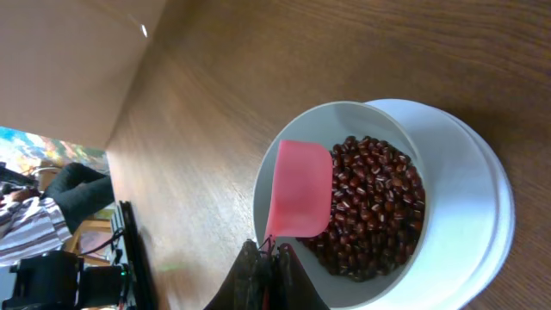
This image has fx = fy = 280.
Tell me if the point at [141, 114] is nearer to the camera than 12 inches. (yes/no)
No
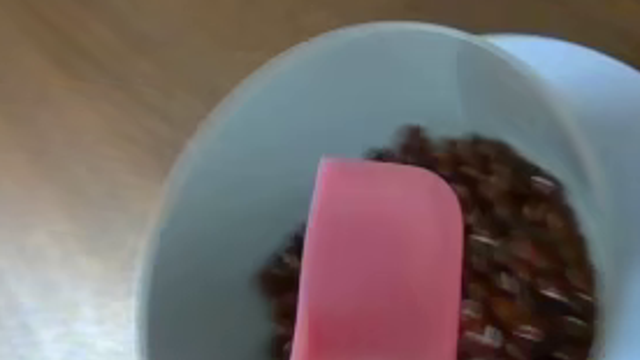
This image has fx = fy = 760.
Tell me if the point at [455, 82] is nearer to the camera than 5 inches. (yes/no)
No
